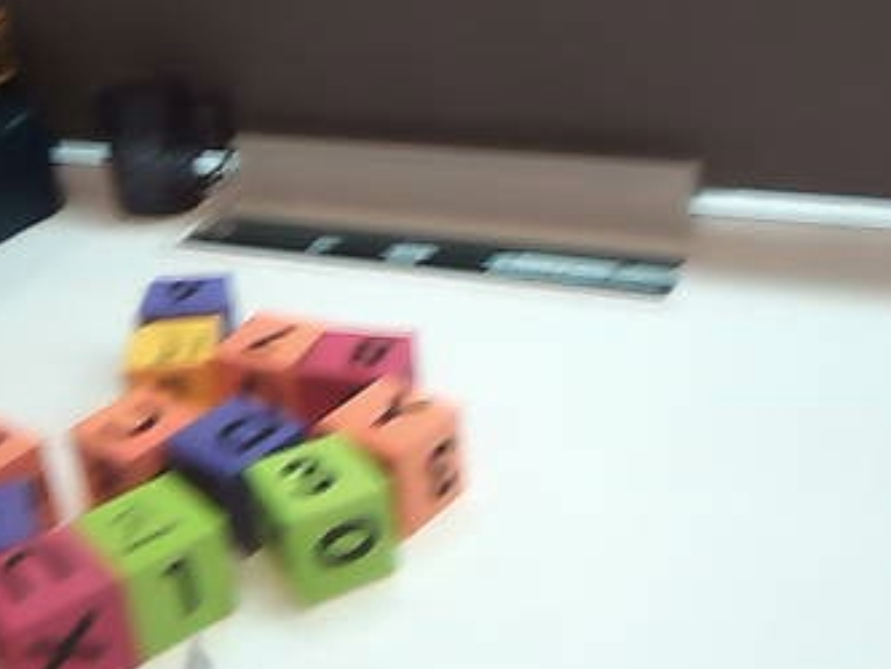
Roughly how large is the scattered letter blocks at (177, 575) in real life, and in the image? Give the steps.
Real size ≈ 6.8 cm
Edge pixels: (134, 491), (204, 626)
Size in pixels = √((204 - 134)² + (626 - 491)²) = 152 px
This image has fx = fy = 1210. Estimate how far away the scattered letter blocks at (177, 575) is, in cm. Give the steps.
Distance from the camera = focal length · real size / size in pixels = 1210 · 6.8 / 152 = 54.1 cm
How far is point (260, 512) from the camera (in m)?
0.56
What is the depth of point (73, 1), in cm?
102.8
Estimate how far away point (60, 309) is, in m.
0.85
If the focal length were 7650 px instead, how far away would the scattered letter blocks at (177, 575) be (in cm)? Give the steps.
Distance from the camera = focal length · real size / size in pixels = 7650 · 6.8 / 152 = 342.2 cm
